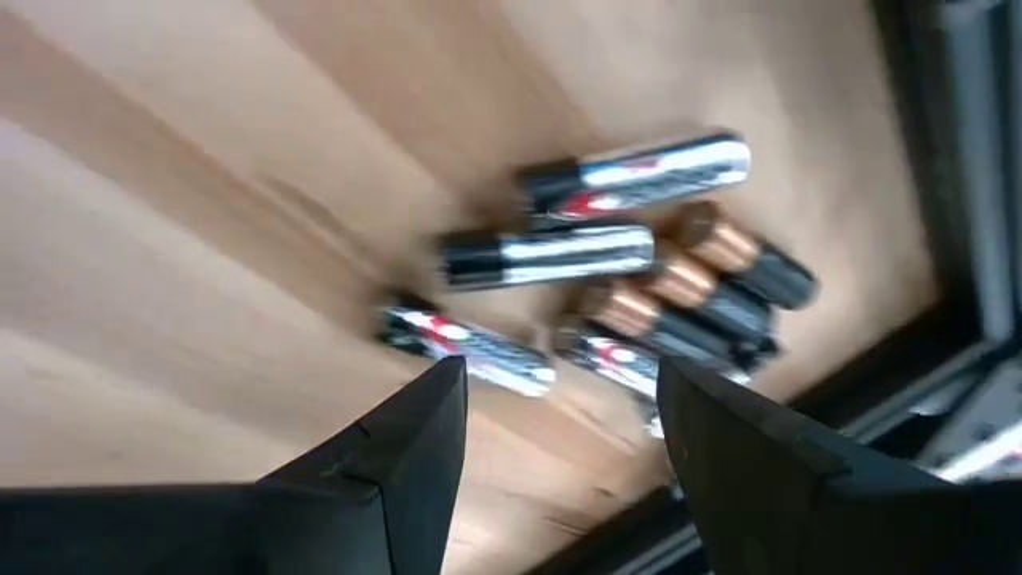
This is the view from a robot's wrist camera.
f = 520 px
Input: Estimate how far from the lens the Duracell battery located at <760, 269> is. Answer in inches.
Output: 5.4
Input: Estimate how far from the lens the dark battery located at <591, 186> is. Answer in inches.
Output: 4.4
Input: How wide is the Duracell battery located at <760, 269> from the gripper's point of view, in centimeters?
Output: 1.2
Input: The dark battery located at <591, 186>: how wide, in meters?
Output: 0.013
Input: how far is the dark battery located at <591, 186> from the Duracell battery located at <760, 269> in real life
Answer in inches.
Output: 2.3
